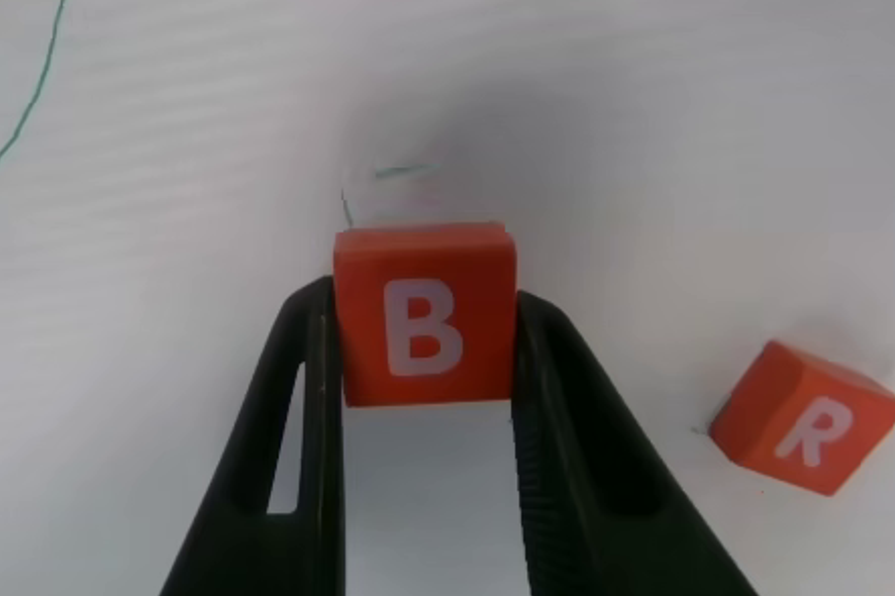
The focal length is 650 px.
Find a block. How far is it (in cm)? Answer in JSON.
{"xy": [427, 275], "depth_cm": 10.6}
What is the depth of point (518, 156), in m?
0.14
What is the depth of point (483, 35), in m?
0.13
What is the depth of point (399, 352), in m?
0.11
